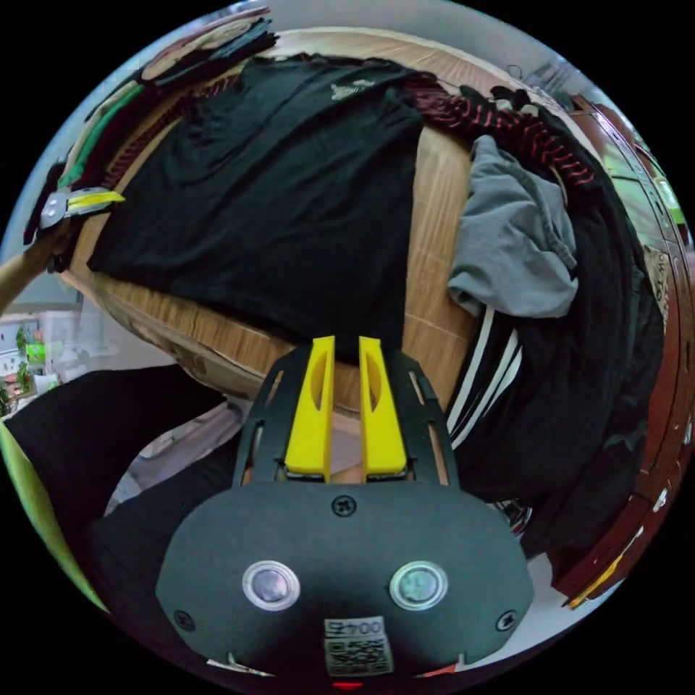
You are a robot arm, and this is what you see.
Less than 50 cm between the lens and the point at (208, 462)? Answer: yep
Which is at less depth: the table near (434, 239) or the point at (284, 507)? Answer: the point at (284, 507)
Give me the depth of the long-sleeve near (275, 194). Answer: approximately 14.0 cm
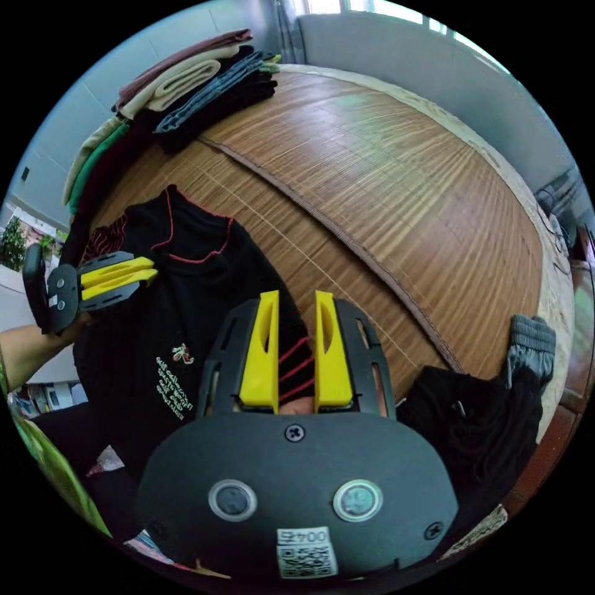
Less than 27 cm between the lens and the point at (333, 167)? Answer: yep
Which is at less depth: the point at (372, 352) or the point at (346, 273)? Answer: the point at (372, 352)
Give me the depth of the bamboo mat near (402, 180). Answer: approximately 16.7 cm
